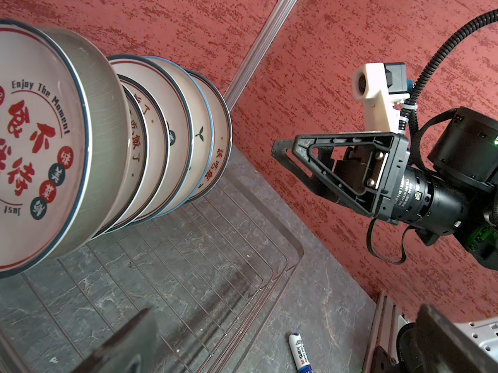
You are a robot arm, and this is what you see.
Which side of the red-character plate located at (1, 99) are the jaws on in the picture, left or right?
A) left
B) right
B
Is the dish rack located at (208, 262) out of reach for the gripper fingertips if they can only go 70 centimeters in a straight line?
A) Yes
B) No
B
The dish rack located at (208, 262) stays put; to reach it, must the red-character plate located at (1, 99) move farther from the camera or closer to it?
A) closer
B) farther
B
Where is the red-character plate located at (1, 99) vertically in the frame compared to the dish rack located at (208, 262), up or down?
A) up
B) down
A
